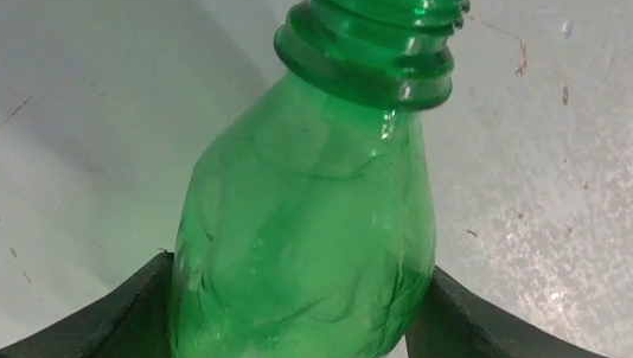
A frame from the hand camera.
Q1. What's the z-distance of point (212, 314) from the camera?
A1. 11.2 centimetres

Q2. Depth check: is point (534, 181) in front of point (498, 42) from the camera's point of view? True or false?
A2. false

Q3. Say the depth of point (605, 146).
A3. 15.9 centimetres

